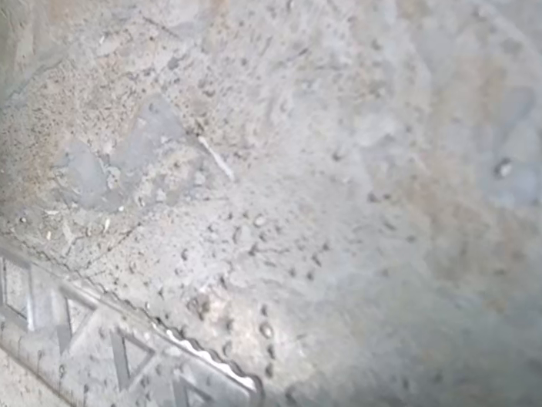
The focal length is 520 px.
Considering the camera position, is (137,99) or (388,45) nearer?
(388,45)

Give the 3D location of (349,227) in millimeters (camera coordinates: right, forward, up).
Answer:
(11, 89, -3)

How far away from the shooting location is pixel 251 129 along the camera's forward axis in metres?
0.098

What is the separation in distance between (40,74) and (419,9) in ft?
0.304

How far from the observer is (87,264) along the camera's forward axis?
119 millimetres

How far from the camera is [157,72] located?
10.9 centimetres

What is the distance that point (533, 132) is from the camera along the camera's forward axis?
0.078m

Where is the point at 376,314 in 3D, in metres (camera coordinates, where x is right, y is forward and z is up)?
(0.014, 0.087, -0.016)

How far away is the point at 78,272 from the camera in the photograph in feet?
0.397

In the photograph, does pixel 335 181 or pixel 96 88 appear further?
pixel 96 88

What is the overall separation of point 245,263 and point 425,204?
0.031 m

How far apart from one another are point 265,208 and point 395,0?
0.036m

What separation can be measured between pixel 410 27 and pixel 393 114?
0.012 m

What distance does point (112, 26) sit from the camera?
0.377 feet

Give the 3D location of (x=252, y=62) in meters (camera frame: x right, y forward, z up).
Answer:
(-0.004, 0.097, 0.024)

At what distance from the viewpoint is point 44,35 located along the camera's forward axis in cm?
12.8

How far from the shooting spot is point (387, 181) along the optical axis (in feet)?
0.284

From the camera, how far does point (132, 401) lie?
0.112m

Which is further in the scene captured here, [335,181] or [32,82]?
[32,82]

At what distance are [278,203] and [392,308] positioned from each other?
2.3 cm

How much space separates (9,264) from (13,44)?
0.060 m
